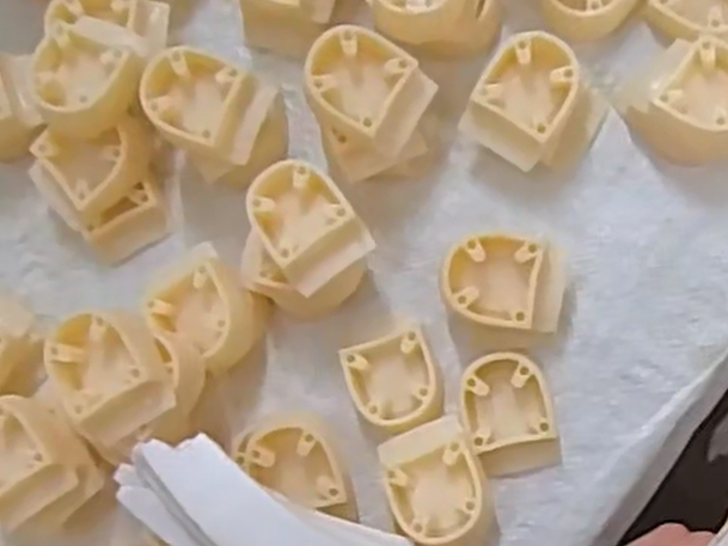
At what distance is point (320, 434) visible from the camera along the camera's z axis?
471mm

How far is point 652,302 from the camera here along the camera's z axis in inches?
19.04

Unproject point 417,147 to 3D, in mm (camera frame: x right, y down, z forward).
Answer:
(30, -64, 504)

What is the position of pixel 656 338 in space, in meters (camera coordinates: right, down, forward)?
(0.153, 0.035, 0.480)

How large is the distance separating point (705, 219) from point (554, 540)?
18.4 cm

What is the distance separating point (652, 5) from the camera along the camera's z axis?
0.498 m

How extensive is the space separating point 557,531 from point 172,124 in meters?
0.289

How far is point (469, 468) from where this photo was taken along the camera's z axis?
0.454 metres

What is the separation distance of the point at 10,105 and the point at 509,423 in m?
0.324

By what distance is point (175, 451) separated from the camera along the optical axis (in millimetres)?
448

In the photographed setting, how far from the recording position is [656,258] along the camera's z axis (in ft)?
1.596

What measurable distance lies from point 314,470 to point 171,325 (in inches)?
4.29

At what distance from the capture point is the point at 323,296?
0.515 m

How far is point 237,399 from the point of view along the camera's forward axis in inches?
20.77

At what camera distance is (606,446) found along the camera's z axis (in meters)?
0.475

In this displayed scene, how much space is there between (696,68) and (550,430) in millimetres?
196

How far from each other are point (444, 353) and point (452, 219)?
2.88 inches

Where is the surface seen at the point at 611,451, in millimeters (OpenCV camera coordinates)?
(129, 92, 474)
